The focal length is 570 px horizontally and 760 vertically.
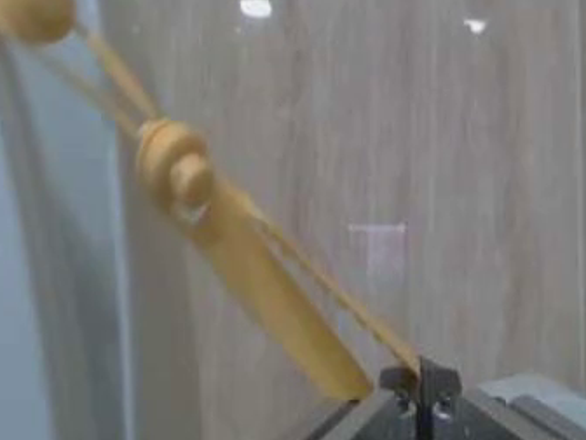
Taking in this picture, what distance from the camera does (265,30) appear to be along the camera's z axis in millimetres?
607

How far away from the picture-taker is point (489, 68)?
0.562 meters

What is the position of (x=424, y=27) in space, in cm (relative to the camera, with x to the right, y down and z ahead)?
(14.0, -15.4, 57.8)

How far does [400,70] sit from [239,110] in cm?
17.1

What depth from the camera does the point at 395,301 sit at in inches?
21.78

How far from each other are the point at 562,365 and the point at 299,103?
334mm

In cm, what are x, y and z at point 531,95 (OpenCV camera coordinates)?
(24.7, -9.9, 54.9)

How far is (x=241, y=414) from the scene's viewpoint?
1.856 ft

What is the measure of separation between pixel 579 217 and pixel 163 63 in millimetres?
443

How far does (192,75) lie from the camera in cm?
61.4

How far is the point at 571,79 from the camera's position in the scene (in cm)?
54.1

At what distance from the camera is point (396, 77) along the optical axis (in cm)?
57.8

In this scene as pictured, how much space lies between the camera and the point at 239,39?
23.99 inches

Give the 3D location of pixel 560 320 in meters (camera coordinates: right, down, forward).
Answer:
(0.266, 0.075, 0.523)

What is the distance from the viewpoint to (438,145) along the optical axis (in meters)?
0.565
